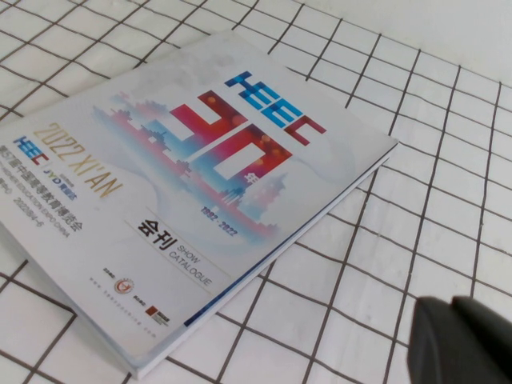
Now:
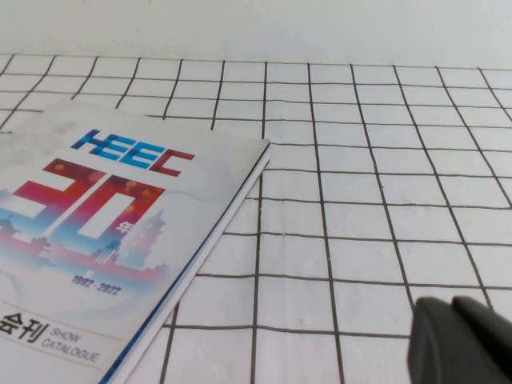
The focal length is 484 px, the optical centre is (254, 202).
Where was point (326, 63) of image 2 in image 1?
[477, 72]
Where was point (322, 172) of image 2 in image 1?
[432, 187]
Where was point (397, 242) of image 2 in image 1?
[475, 281]
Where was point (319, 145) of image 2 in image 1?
[440, 158]
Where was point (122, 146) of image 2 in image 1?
[266, 97]
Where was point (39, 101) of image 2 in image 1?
[205, 20]
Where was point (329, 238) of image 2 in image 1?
[416, 254]
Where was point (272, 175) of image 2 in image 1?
[386, 173]
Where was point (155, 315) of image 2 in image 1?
[257, 267]
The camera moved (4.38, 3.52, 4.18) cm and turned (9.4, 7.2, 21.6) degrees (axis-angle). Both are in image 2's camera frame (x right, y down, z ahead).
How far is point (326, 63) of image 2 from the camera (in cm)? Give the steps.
Match in image 1: (477, 72)
Lens distortion: small
With the camera's turn undone = (477, 72) rotated by (-9.4, -7.2, -21.6) degrees = (358, 101)
Parallax in y = 101 - 63 = 38 px
Pixels from centre = 101 - 202 = -101 px
Depth = (focal length · move down - pixels from centre · move ahead) / parallax = (484 · 3.52 - (-101) · 4.18) / 38 = (1703.68 - (-422.18)) / 38 = 2125.86 / 38 = 55.9 cm
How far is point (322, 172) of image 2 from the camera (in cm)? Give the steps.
Match in image 1: (432, 187)
Lens distortion: small
With the camera's turn undone = (432, 187) rotated by (-9.4, -7.2, -21.6) degrees = (364, 213)
Parallax in x = 364 - 322 = 42 px
Pixels from centre = 364 - 254 = 110 px
Depth = (focal length · move right - pixels from centre · move ahead) / parallax = (484 · 4.38 - 110 · 4.18) / 42 = (2119.92 - 459.8) / 42 = 1660.12 / 42 = 39.5 cm
